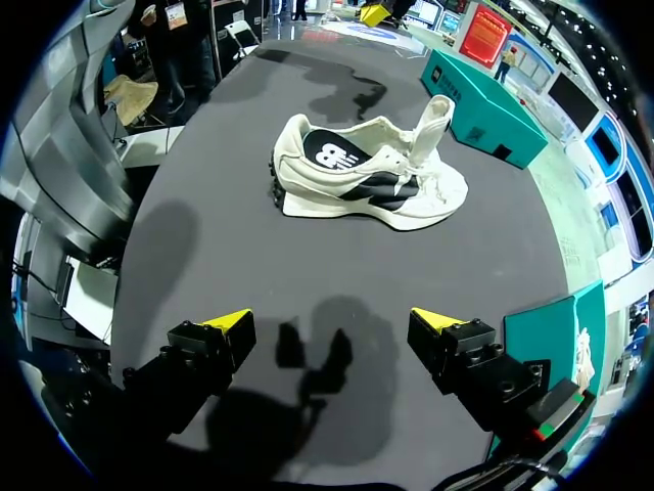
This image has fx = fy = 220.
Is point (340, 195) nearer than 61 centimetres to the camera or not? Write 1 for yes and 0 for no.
1
